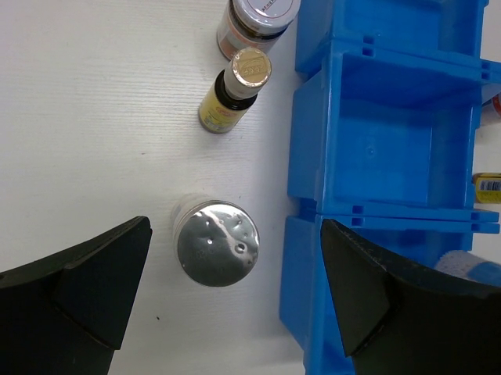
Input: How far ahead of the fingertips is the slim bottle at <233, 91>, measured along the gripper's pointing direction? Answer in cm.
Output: 11.2
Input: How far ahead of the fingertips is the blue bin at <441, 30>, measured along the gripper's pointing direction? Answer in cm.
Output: 34.6
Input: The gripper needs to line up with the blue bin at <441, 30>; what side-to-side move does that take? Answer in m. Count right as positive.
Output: 0.268
